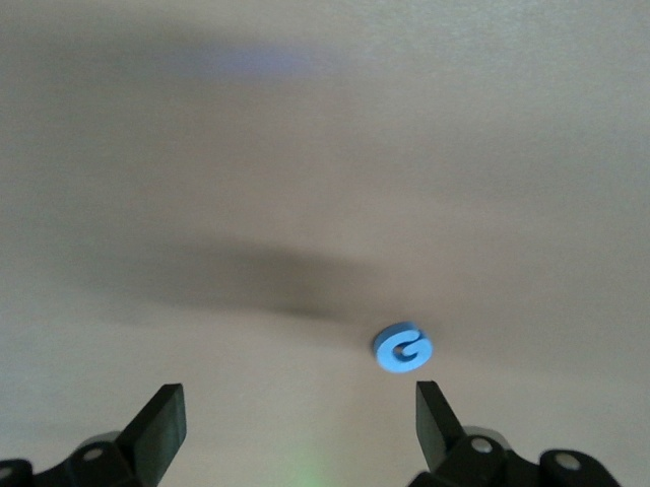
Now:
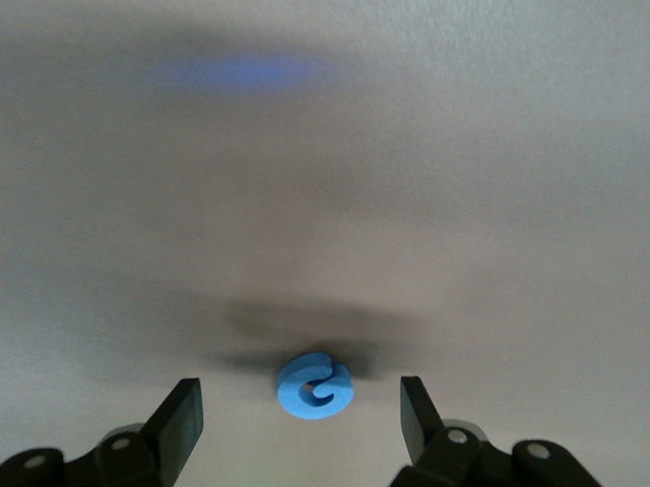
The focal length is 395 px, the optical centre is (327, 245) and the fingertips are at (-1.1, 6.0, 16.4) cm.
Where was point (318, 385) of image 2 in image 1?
[407, 346]
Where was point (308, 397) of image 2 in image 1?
[398, 355]
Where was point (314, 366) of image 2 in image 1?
[406, 331]
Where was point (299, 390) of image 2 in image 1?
[392, 350]
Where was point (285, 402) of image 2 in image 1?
[382, 359]
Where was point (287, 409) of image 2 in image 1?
[382, 365]
